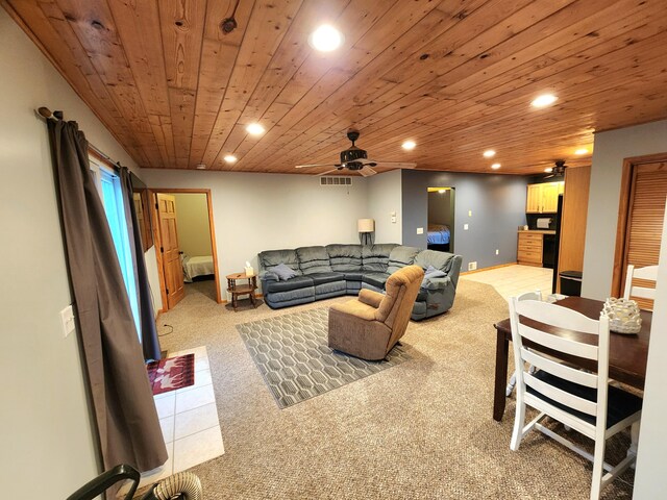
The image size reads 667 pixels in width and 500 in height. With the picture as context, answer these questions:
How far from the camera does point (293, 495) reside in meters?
1.63

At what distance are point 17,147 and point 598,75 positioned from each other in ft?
10.4

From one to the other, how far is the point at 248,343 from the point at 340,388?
155 centimetres

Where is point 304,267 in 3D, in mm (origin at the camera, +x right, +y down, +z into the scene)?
(-593, 356, 5781)

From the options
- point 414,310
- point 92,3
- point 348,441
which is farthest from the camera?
point 414,310

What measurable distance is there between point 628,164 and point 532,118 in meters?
1.38

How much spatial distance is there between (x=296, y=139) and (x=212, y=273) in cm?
527

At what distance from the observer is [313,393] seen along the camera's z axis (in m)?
2.55

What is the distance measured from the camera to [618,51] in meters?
1.55

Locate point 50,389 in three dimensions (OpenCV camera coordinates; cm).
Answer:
(-117, 58, 116)

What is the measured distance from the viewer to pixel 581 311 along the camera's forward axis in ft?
6.86

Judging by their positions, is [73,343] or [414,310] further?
[414,310]

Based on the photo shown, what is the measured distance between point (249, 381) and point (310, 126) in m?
2.60

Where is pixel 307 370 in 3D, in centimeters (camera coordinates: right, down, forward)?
(-27, 126, 293)

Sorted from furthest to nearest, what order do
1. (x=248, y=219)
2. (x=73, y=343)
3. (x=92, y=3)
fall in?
(x=248, y=219) → (x=73, y=343) → (x=92, y=3)

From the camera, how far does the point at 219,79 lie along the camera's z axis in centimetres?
176

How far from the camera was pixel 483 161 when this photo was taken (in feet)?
17.5

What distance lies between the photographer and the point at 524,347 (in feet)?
5.86

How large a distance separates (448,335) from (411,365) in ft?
3.06

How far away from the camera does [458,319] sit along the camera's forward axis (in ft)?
13.6

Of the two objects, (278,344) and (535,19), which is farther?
(278,344)

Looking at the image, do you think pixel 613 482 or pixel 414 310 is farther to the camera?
pixel 414 310

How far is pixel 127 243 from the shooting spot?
2943 millimetres
